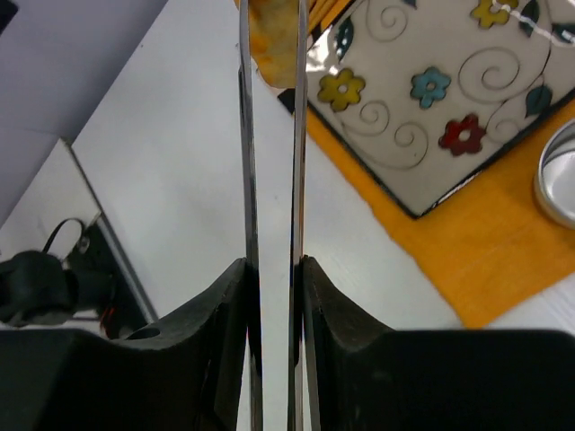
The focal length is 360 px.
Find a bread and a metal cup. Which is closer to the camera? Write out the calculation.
Bread: at (270, 37), depth ≈ 17.1 cm
Metal cup: at (561, 180), depth ≈ 28.0 cm
Depths: 17.1 < 28.0
Closer: bread
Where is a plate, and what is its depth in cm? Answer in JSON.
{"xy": [440, 90], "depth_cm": 31.7}
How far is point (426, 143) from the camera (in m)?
0.32
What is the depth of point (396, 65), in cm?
33.7
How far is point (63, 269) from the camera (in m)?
0.44
